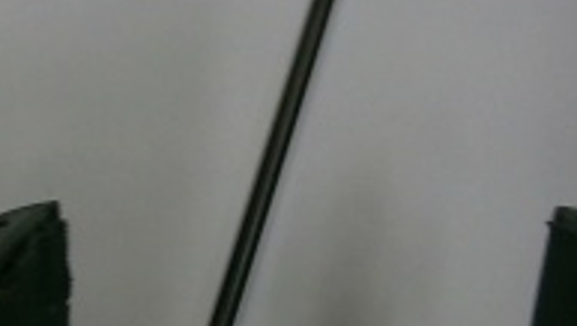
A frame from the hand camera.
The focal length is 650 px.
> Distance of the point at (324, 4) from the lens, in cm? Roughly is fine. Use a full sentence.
From the viewpoint of this photo, the point at (324, 4) is 19 cm away.
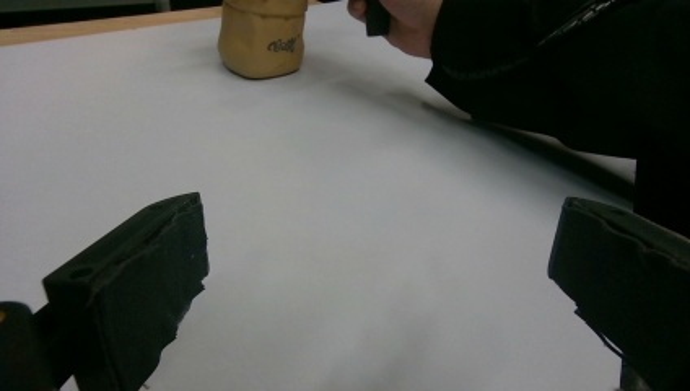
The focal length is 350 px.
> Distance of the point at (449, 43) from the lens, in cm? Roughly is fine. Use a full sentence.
From the viewpoint of this photo, the point at (449, 43) is 30 cm away.
